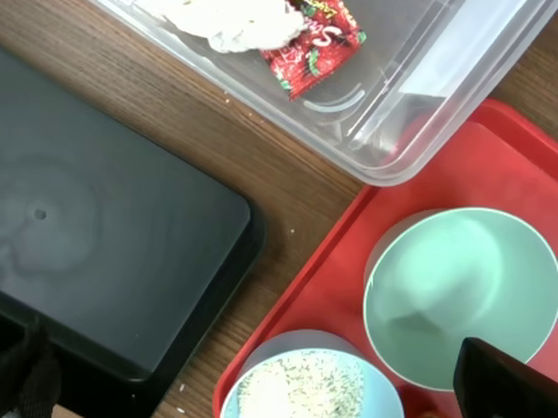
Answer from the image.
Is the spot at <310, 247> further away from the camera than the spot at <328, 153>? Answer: yep
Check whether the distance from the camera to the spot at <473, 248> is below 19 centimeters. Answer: nope
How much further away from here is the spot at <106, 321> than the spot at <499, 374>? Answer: approximately 22.9 centimeters
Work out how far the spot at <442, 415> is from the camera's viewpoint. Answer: approximately 32.2 centimeters
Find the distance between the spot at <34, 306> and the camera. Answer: approximately 30.5 centimeters
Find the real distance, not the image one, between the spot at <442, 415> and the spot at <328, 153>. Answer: approximately 23.6 centimeters
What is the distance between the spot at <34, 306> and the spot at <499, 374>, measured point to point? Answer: approximately 31.3 centimeters
